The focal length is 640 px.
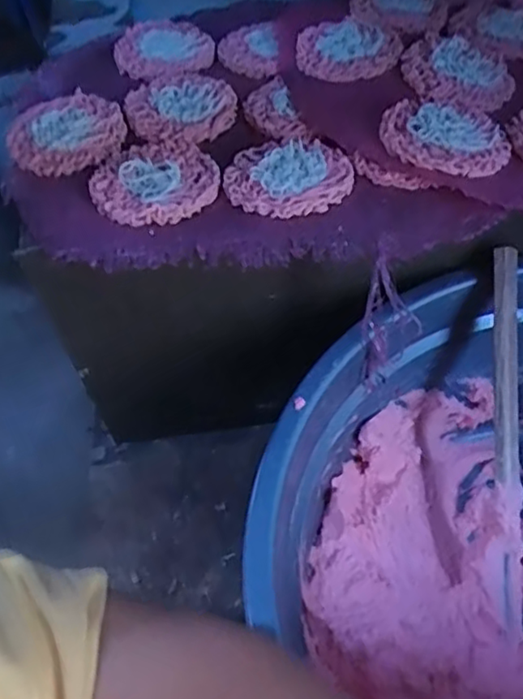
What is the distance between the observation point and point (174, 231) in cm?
38.8

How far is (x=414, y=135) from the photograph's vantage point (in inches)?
15.51

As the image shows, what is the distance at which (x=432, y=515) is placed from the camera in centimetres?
47.8

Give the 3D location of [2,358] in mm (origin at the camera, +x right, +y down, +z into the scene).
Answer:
(-629, 23, 1577)

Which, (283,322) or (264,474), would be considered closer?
(264,474)

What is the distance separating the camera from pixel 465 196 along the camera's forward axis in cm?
37.0

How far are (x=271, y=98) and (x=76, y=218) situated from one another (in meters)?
0.17

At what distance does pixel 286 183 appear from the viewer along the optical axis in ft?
1.28

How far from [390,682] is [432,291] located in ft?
0.82

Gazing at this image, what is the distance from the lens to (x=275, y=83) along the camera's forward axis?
0.47m

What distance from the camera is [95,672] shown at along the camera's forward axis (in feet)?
0.70

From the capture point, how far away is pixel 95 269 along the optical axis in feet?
1.22

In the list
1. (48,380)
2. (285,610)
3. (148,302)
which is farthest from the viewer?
(48,380)

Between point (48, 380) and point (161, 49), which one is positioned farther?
point (48, 380)

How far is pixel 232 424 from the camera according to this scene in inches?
21.97

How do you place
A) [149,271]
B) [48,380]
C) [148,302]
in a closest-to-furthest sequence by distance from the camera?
[149,271]
[148,302]
[48,380]

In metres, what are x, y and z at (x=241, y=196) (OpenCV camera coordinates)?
(-0.012, -0.093, 0.394)

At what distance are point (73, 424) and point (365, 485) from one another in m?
1.28

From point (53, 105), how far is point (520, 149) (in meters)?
0.31

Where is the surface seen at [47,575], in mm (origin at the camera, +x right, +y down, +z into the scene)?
(-77, 81, 230)

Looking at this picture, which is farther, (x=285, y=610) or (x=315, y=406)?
(x=315, y=406)

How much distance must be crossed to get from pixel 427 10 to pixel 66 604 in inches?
19.44

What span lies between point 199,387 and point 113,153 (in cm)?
19.3
